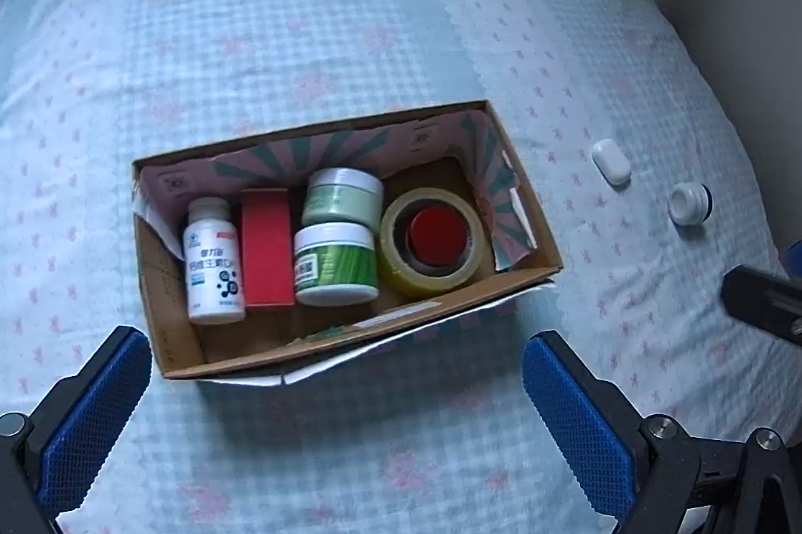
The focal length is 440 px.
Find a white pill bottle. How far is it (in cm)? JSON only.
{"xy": [216, 300], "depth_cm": 33.1}
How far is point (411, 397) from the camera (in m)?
0.357
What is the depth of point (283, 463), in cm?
32.6
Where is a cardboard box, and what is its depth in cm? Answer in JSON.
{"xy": [268, 157], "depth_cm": 35.9}
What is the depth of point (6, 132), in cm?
42.3
